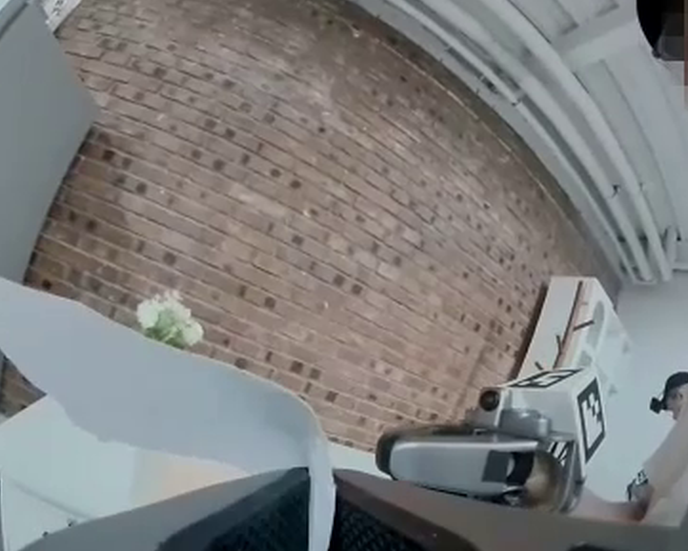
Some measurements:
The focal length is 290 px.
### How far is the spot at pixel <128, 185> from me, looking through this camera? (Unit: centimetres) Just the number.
81.7

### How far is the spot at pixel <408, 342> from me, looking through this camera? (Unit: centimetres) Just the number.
118.8

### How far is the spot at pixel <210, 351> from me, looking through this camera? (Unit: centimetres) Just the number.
89.2

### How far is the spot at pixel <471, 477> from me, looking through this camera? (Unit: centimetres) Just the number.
14.1

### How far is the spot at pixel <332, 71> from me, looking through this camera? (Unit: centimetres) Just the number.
111.4

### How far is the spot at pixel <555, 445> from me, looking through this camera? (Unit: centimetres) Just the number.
16.1

